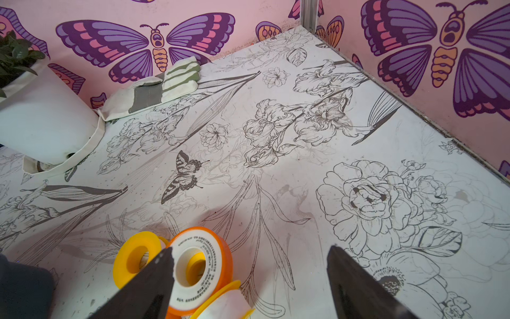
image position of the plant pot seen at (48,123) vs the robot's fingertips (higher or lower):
higher
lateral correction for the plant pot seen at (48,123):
left
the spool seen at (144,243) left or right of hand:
left
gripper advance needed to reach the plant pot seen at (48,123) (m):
0.238
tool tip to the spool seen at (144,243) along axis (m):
0.088
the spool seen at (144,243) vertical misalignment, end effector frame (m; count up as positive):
-0.098
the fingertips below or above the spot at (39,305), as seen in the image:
above
